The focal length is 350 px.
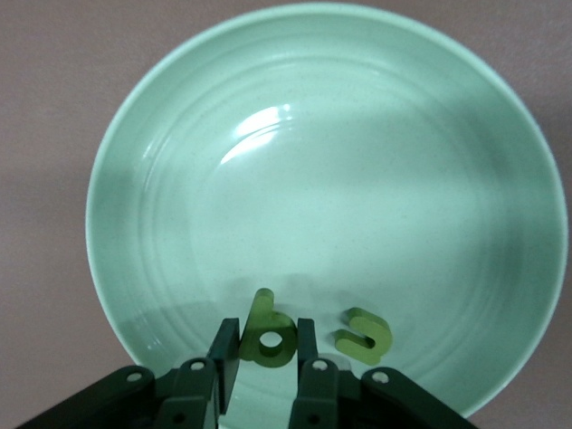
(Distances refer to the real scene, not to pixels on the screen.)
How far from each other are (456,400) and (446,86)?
13.6 centimetres

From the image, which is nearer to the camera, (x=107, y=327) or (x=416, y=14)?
(x=416, y=14)

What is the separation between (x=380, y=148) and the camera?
154mm

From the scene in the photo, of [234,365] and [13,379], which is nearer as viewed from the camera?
[234,365]

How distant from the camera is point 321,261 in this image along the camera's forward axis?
0.558ft

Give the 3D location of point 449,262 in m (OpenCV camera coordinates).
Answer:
(0.076, 0.023, 0.161)

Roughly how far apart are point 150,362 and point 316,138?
0.136 m

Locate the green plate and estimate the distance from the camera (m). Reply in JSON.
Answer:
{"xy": [322, 179], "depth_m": 0.161}

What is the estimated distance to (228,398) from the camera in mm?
133

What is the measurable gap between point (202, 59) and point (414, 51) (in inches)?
3.16

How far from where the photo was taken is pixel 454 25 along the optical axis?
0.143 m

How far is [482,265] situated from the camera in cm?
15.6

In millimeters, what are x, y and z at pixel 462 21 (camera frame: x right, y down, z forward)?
(72, -79, 143)

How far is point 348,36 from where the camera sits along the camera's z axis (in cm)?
13.1

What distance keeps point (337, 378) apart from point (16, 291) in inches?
7.78

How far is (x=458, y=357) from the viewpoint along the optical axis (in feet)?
0.534

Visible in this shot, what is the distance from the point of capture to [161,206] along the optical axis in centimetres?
17.2

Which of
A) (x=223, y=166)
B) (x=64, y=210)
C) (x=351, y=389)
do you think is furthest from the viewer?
(x=64, y=210)
